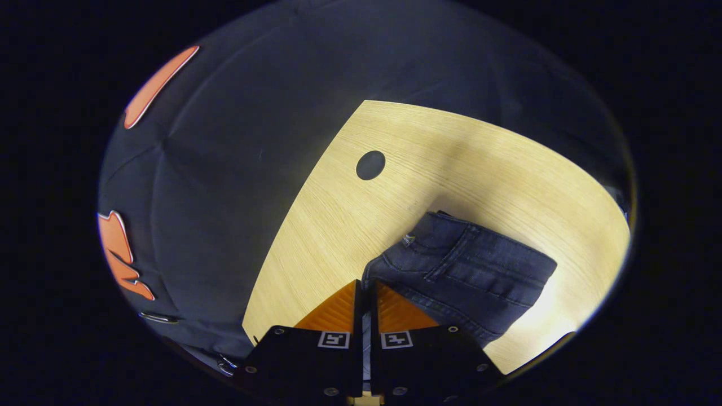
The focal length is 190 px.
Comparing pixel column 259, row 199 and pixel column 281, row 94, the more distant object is pixel column 259, row 199.
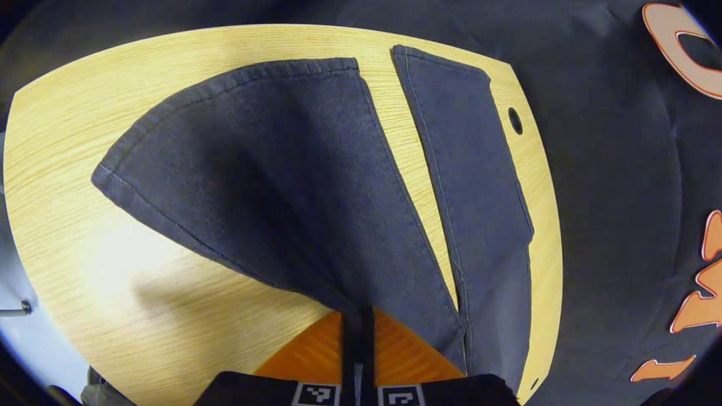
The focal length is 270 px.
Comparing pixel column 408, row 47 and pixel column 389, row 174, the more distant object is pixel column 408, row 47.
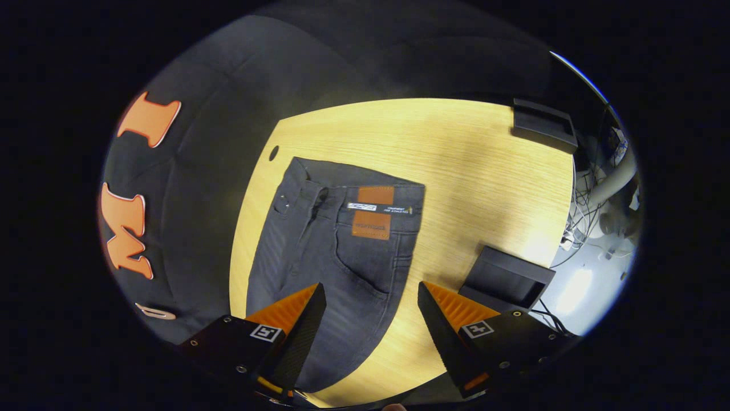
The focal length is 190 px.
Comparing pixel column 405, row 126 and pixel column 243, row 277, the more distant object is pixel column 243, row 277.
